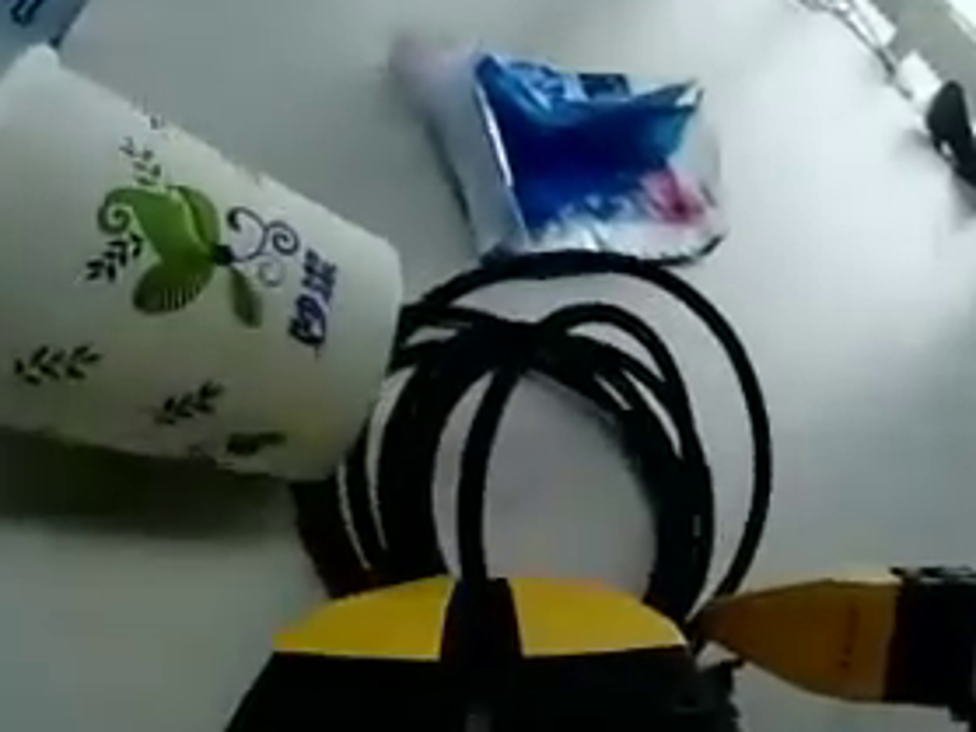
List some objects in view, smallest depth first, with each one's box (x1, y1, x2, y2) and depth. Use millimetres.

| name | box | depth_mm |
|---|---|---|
| coiled black cable | [294, 252, 773, 627] | 155 |
| blue white plastic packet | [392, 39, 728, 263] | 261 |

